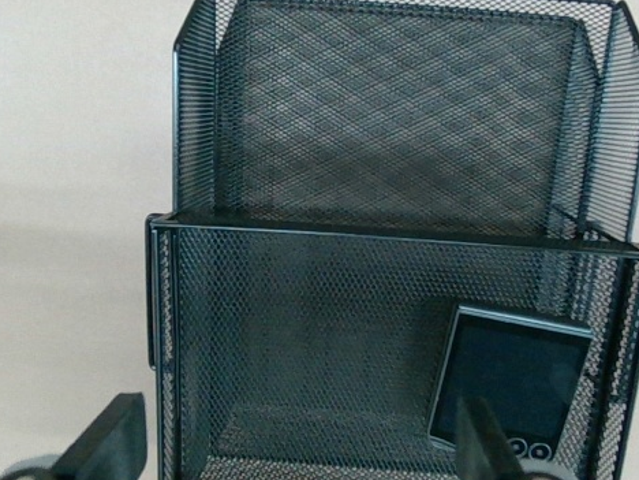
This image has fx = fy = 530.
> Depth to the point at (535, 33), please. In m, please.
About 0.363 meters.
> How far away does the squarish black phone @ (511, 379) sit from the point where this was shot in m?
About 0.279 meters.
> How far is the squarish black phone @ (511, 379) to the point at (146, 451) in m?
About 0.196 meters.
